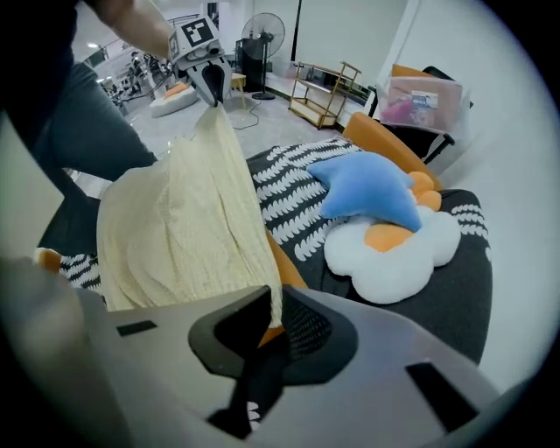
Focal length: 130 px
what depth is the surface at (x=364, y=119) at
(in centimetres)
50.4 centimetres
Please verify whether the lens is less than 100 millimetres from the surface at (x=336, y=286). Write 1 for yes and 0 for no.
0
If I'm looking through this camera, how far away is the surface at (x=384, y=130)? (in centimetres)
45.2 centimetres
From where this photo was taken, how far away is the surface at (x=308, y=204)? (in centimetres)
40.1 centimetres
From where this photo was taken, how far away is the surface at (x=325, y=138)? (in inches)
51.7 inches
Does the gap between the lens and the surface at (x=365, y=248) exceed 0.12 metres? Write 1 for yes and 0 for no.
1
